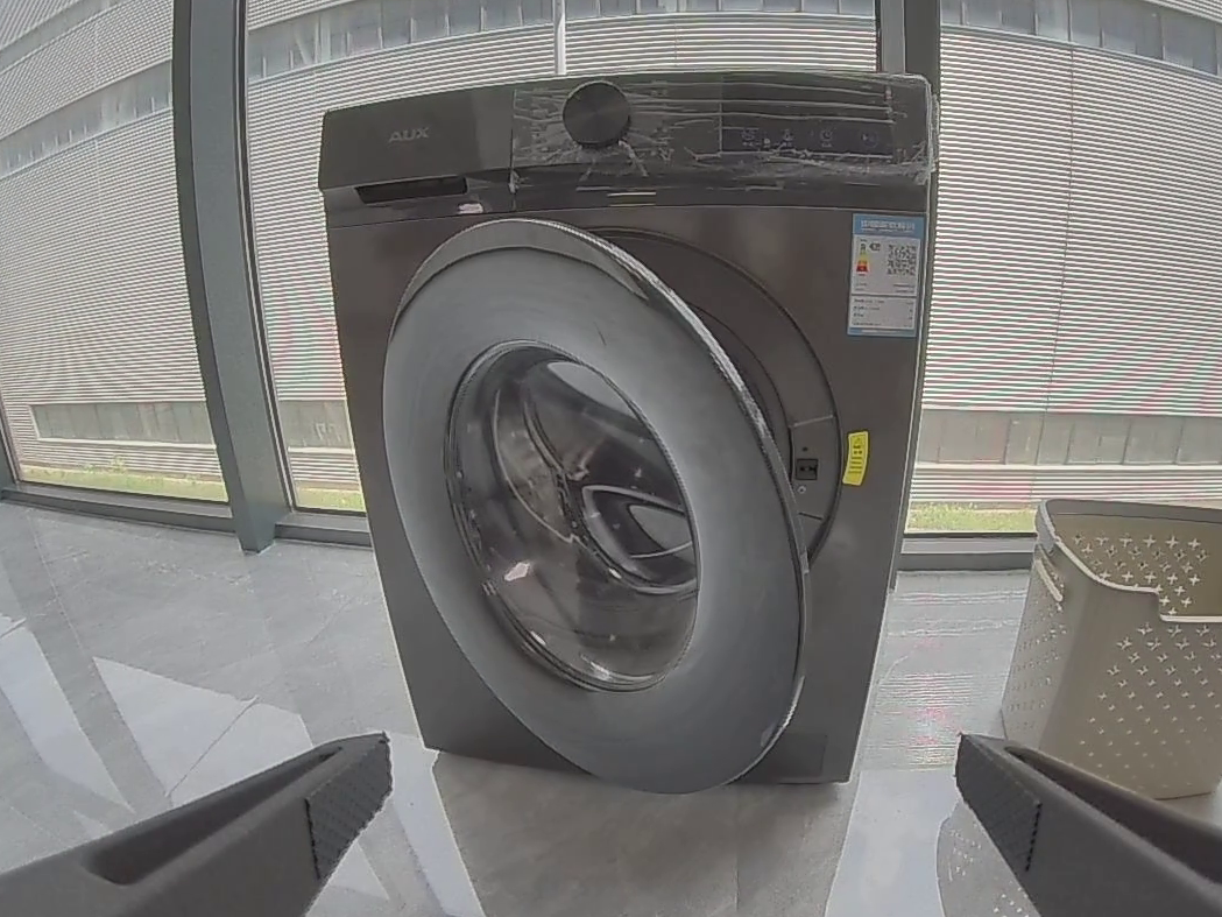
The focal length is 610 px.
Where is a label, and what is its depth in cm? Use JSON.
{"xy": [884, 241], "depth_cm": 50.8}
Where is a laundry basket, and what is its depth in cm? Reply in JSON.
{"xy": [1164, 626], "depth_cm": 54.1}
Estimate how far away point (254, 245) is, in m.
1.264
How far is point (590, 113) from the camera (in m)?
0.490
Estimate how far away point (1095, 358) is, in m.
1.113
